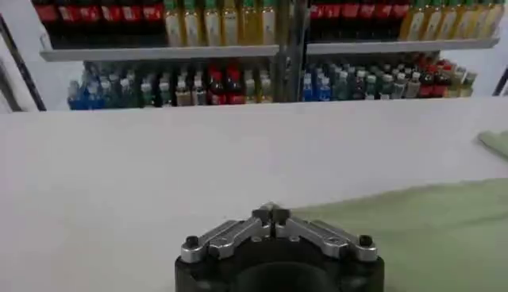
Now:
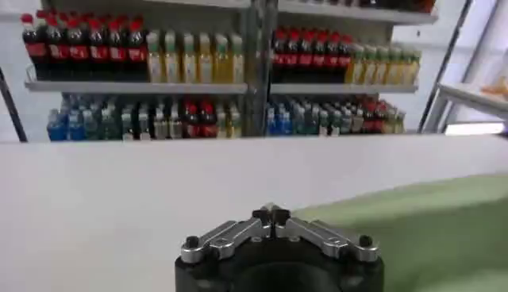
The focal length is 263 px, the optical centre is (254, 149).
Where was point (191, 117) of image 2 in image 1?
[216, 86]
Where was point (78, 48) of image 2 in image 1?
[88, 8]
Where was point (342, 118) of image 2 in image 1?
[393, 83]
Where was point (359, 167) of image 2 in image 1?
[445, 145]
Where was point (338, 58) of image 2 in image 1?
[393, 6]
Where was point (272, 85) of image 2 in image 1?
[309, 44]
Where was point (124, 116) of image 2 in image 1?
[144, 86]
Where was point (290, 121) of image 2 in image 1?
[330, 88]
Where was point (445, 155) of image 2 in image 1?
out of view
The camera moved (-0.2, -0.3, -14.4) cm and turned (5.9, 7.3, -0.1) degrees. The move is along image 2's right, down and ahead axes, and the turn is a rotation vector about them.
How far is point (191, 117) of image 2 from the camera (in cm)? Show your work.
In image 1: (216, 86)
Lens distortion: small
With the camera's turn undone = (216, 86) rotated by (-5.9, -7.3, 0.1) degrees = (182, 113)
Parallax in x = 182 - 191 = -9 px, too small to triangulate
Depth: about 124.1 cm
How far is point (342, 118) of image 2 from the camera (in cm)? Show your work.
In image 1: (393, 83)
Lens distortion: small
With the camera's turn undone = (393, 83) rotated by (-5.9, -7.3, 0.1) degrees = (351, 114)
Parallax in x = 351 - 342 = 9 px, too small to triangulate
Depth: about 144.3 cm
